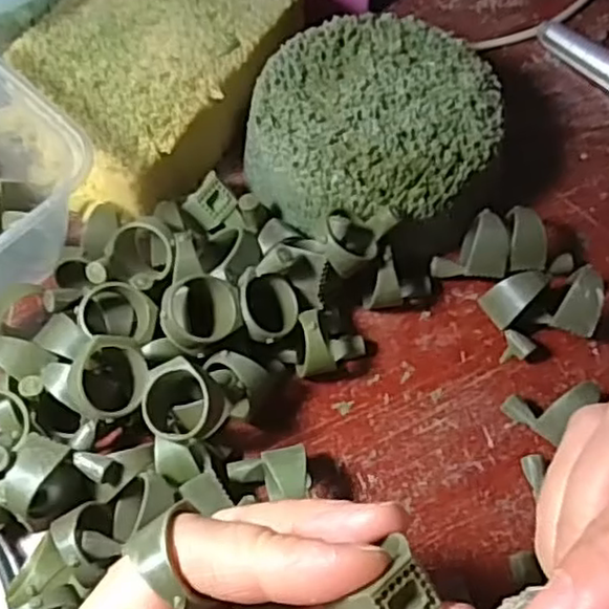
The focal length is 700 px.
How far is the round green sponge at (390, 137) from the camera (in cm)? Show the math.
Opposite edges: (246, 123), (504, 123)
Physical span ≈ 11.0 cm
Apparent span = 504 - 246 = 258 px
Depth = focal length · physical span / apparent span = 700 · 11.0 / 258 = 29.8 cm
